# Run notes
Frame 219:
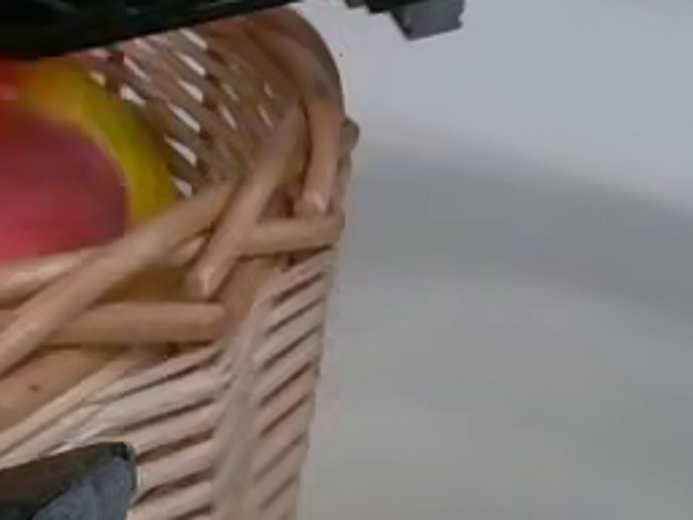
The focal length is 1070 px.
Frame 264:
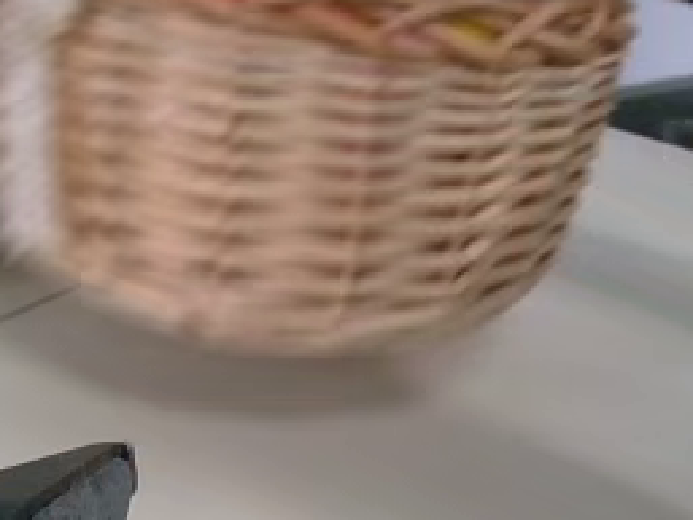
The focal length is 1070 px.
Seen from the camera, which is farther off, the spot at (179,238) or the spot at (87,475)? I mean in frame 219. the spot at (179,238)
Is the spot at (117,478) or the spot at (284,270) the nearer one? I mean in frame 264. the spot at (117,478)
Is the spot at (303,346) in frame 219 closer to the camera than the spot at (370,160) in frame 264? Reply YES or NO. YES
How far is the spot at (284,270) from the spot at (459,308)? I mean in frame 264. approximately 2.2 inches
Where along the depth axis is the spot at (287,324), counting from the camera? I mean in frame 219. approximately 6.3 inches
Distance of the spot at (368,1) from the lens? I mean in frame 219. approximately 6.0 inches
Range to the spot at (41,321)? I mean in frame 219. approximately 4.5 inches
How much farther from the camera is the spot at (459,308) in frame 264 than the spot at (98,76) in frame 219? 1.8 inches
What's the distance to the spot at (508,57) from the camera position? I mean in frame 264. approximately 10.4 inches
